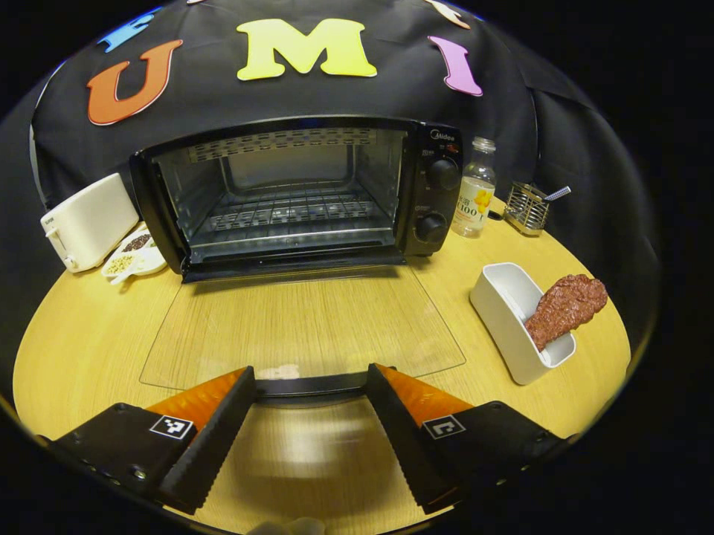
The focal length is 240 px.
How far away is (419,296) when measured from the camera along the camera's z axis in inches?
9.80

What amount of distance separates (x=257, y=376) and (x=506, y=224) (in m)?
0.520

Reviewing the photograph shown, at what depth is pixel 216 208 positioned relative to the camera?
1.016 ft

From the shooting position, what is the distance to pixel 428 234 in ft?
0.821

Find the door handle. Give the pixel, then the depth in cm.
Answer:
(309, 386), 15.3 cm

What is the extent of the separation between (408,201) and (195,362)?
272 millimetres

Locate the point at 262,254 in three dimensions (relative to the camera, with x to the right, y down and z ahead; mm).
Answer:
(-100, -16, 240)

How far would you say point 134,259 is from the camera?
248 mm

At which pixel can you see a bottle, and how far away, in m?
(476, 189), 0.306 m

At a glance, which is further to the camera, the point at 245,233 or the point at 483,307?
the point at 245,233

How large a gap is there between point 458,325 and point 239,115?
590 millimetres

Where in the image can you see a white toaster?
(90, 222)

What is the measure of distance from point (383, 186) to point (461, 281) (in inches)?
6.20

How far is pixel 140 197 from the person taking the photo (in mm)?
150

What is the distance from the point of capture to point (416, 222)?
247 millimetres

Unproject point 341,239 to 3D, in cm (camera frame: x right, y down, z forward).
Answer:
(-1.8, -3.6, 26.6)

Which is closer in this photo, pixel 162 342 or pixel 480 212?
pixel 162 342

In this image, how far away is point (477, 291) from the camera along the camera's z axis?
0.744ft

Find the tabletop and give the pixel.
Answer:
(86, 342)

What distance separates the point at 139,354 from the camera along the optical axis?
0.150 meters

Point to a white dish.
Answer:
[510, 312]

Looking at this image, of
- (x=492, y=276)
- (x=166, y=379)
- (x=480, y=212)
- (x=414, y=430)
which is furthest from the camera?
(x=480, y=212)

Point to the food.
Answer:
(566,306)
